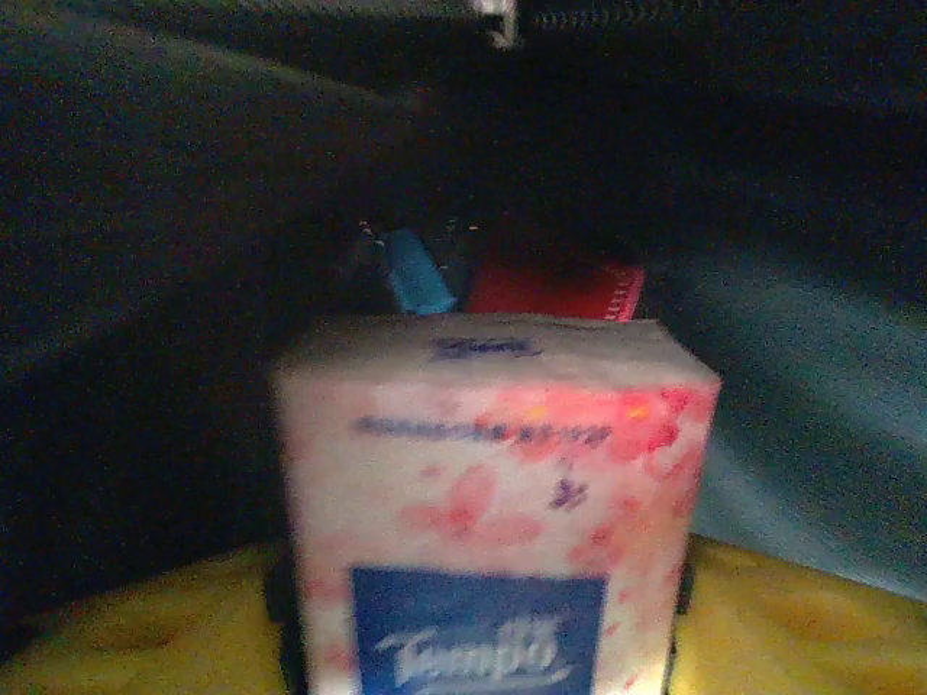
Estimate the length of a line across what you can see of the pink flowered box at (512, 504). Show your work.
Real span ~ 4.9 cm
Edges: (288, 504), (694, 504)
Apparent span = 694 - 288 = 406 px
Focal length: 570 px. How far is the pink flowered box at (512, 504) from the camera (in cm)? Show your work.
Distance from the camera = focal length * real span / apparent span = 570 * 4.9 / 406 = 6.9 cm
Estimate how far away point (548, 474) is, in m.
0.065
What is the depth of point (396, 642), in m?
0.072
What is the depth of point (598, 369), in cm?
6.6
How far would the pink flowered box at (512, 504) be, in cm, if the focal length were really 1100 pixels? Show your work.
Distance from the camera = focal length * real span / apparent span = 1100 * 4.9 / 406 = 13.3 cm
